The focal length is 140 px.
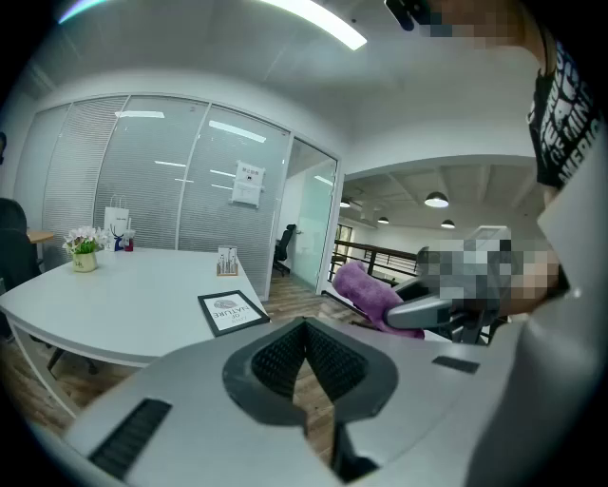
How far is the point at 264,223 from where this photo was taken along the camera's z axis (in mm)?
1795

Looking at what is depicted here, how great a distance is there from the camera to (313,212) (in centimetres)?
273.2

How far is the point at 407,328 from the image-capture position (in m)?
0.131

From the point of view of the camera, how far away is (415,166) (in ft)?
4.854

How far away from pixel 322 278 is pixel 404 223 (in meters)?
2.749

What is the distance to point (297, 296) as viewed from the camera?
7.508 ft

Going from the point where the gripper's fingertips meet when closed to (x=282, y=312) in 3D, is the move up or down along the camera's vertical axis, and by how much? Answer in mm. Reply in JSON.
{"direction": "down", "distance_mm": 822}

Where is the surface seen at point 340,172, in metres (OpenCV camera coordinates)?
(0.665, -1.265, 2.322)

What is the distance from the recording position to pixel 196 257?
0.841m

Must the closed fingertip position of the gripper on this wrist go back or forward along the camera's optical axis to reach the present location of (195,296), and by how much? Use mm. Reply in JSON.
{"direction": "forward", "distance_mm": 292}

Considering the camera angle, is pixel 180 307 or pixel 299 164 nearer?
pixel 180 307

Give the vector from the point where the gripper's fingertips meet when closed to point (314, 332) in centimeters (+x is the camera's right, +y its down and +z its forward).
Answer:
(0.1, 1.0, -1.6)

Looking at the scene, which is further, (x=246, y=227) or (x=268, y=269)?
(x=268, y=269)

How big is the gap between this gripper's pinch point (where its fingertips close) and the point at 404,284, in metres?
0.166

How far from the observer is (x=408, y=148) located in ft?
4.719

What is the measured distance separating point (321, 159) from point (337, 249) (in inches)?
68.74

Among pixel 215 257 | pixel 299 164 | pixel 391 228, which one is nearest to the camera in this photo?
pixel 215 257

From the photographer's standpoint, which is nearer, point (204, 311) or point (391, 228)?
point (204, 311)

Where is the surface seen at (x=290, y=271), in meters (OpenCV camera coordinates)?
(-0.286, 0.618, 3.227)

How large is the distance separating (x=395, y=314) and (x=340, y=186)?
2.525m

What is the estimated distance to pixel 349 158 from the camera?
2.313 m

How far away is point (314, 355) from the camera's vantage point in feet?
0.288

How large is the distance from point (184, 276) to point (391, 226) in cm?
430.4

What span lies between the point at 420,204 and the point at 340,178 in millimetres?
2348

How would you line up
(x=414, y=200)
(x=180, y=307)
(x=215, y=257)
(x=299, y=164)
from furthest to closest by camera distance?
1. (x=414, y=200)
2. (x=299, y=164)
3. (x=215, y=257)
4. (x=180, y=307)

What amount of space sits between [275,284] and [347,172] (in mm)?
2421

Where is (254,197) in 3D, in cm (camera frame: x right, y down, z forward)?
(-59.4, -57.8, 165.8)
